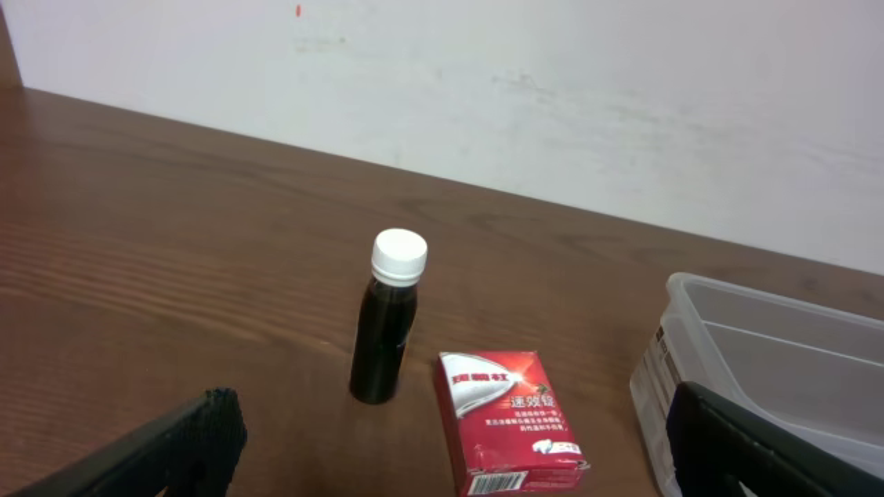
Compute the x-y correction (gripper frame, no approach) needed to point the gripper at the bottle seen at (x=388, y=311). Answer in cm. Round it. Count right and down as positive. -3, 7
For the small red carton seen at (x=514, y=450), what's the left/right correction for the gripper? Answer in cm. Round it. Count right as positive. 4
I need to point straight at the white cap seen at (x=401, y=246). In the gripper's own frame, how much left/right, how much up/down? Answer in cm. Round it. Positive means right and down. -2, 3
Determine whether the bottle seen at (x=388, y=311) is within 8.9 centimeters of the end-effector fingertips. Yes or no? no
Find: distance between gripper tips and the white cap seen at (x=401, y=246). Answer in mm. 150
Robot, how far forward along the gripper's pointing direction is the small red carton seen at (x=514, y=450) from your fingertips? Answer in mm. 100
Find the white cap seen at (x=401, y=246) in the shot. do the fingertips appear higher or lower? lower
